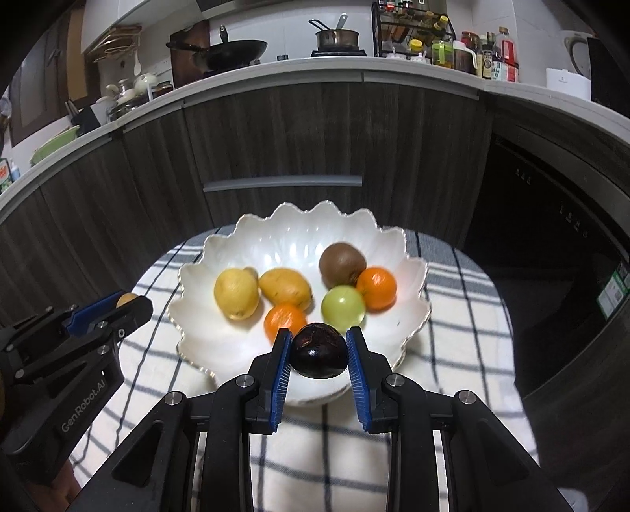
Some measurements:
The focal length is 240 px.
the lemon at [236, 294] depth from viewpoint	10.0 in.
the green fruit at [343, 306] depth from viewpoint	9.6 in.
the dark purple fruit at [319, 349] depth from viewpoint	3.9 in.
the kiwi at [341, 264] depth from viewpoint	11.1 in.
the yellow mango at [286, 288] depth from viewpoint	10.7 in.
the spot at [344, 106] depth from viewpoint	23.2 in.
